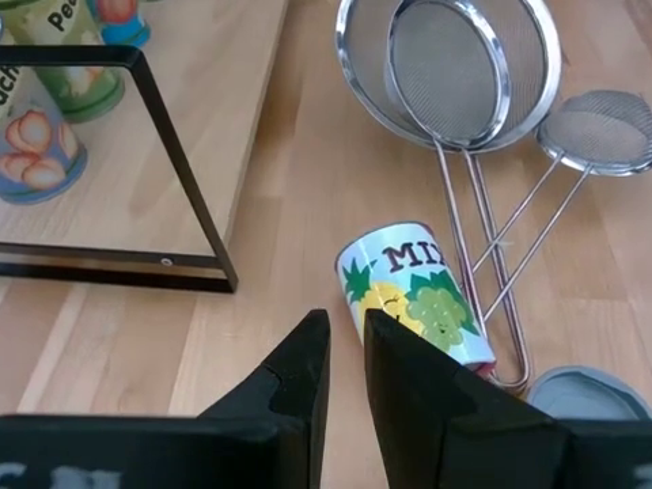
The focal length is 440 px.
To make 'the can at (420, 302) is ___ the camera than the strainers at (450, 68)' true, which would you put in the blank, closer to or farther from?
Answer:
closer to
Would an on-camera flash light the strainers at (450, 68) less strongly than the can at (420, 302)?
Answer:
yes
